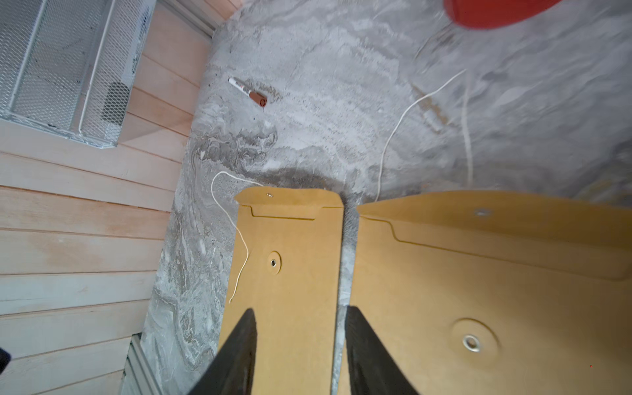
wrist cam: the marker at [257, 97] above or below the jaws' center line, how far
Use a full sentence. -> The gripper-frame vertical offset from the gripper line to the marker at [257, 97] comes out to 60 millimeters up.
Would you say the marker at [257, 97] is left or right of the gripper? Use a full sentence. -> Relative to my fingers, the marker at [257, 97] is on my left.
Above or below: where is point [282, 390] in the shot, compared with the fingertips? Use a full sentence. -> In the shot, point [282, 390] is below the fingertips.
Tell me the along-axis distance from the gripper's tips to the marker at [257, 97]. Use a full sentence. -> The gripper's remaining advance to be level with the marker at [257, 97] is 310 millimeters.
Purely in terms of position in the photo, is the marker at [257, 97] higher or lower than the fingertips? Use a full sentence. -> In the photo, the marker at [257, 97] appears higher than the fingertips.
